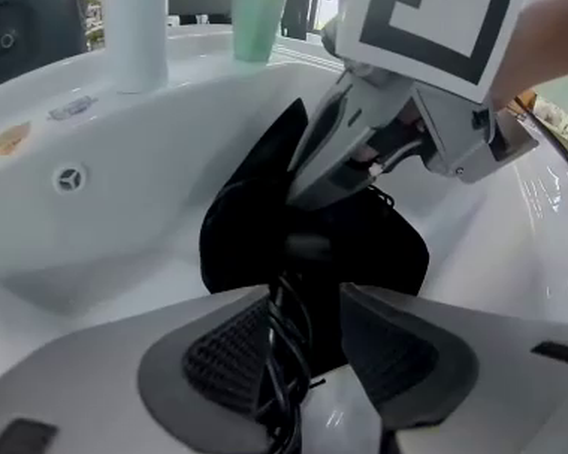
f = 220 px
(1) Depth of the bag at [311, 241] from the viewer?
Solution: Approx. 0.178 m
(2) Is point [338, 36] less than 0.03 m away from where the picture was taken?
Solution: No
(3) Need depth of point [187, 99] from the camera.
Solution: Approx. 0.178 m
(4) I want to know how far point [192, 190] is from the camera.
Solution: Approx. 0.235 m
(5) how far is it the bag at [311, 241] to point [338, 36]
Solution: Approx. 0.142 m
